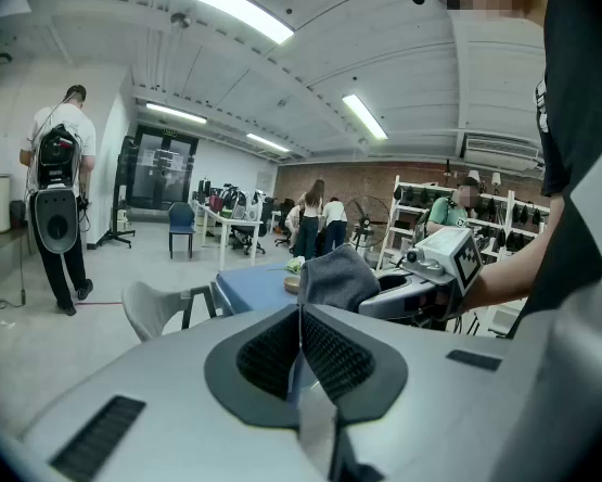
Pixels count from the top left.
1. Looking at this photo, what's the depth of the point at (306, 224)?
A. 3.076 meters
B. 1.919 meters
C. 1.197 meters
A.
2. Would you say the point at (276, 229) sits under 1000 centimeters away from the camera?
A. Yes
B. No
A.
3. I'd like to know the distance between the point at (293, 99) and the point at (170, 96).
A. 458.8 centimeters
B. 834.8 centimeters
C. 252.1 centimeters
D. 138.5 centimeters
C.
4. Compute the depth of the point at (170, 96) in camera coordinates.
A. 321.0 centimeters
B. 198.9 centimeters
B.
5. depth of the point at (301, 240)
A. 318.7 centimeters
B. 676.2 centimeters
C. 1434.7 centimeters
A.
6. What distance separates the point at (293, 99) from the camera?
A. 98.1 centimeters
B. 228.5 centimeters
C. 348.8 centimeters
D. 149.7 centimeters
B.
